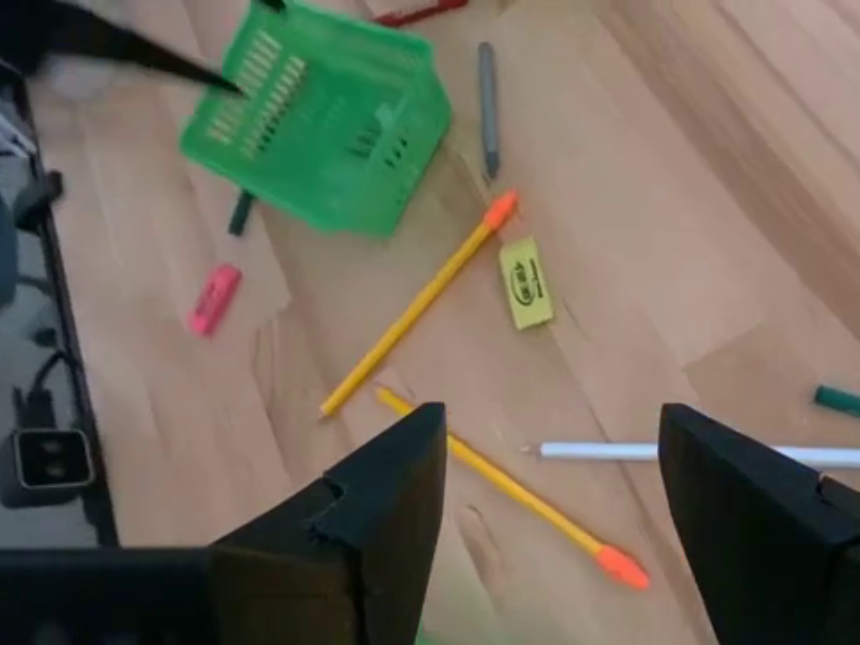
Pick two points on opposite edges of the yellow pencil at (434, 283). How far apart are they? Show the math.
True size ~ 17.0 cm
Edge pixels: (320, 412), (516, 192)
Size in pixels = sqrt((516 - 320)**2 + (412 - 192)**2) = 295 px
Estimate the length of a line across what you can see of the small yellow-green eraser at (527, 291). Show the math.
True size ~ 4.6 cm
Edge pixels: (513, 244), (537, 323)
Size in pixels = sqrt((537 - 513)**2 + (323 - 244)**2) = 83 px
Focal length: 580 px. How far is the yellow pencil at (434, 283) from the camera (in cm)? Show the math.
Distance from the camera = focal length * true size / size in pixels = 580 * 17.0 / 295 = 33.4 cm
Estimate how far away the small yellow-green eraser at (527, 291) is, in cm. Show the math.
Distance from the camera = focal length * true size / size in pixels = 580 * 4.6 / 83 = 32.1 cm
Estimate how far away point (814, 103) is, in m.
0.28
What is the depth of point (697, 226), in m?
0.28
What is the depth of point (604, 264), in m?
0.30
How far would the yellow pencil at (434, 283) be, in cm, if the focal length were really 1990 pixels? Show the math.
Distance from the camera = focal length * true size / size in pixels = 1990 * 17.0 / 295 = 114.7 cm
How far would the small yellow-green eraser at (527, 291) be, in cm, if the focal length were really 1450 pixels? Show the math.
Distance from the camera = focal length * true size / size in pixels = 1450 * 4.6 / 83 = 80.4 cm
